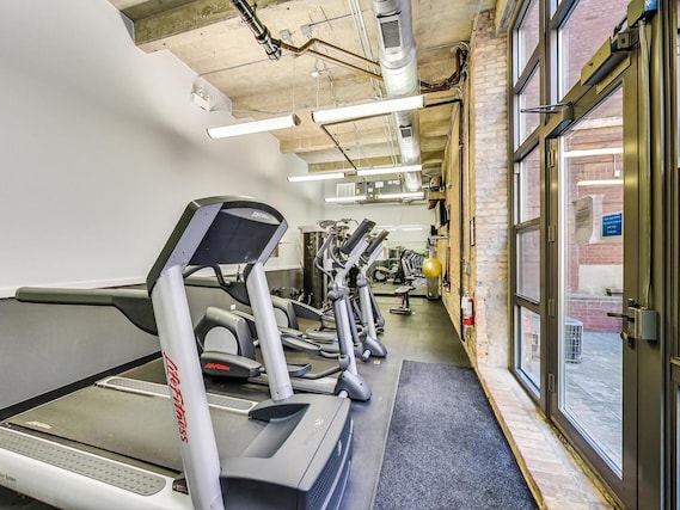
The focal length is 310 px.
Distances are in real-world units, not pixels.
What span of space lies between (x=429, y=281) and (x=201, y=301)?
22.5ft

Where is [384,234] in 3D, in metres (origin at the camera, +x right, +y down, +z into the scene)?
(0.64, -0.30, 4.57)

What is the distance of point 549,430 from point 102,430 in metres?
3.21

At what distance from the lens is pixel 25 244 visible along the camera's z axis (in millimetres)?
2668

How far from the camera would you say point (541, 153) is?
2.53 metres

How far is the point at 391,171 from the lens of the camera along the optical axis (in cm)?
657

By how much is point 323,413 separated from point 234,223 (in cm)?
123

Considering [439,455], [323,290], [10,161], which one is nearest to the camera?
[439,455]

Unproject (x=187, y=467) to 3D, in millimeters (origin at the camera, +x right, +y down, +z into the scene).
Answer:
(-655, 908, 1283)

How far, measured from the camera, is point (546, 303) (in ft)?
8.21

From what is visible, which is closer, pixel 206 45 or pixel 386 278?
pixel 206 45

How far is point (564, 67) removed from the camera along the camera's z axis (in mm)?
2411

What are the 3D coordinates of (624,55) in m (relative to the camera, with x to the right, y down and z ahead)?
(1.40, -0.98, 1.59)

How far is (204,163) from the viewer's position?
5.09 metres

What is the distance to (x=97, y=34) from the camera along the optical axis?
11.1 feet

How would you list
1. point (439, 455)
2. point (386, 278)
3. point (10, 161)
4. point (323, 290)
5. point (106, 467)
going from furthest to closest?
point (386, 278)
point (323, 290)
point (10, 161)
point (439, 455)
point (106, 467)

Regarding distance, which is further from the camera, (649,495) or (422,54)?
(422,54)

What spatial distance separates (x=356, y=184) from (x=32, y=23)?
27.5ft

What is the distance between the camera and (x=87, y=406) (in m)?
2.47

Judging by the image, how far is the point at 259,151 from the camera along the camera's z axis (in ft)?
22.5

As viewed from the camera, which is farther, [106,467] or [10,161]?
[10,161]

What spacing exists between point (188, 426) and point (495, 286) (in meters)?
3.32

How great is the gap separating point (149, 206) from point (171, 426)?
9.80 ft
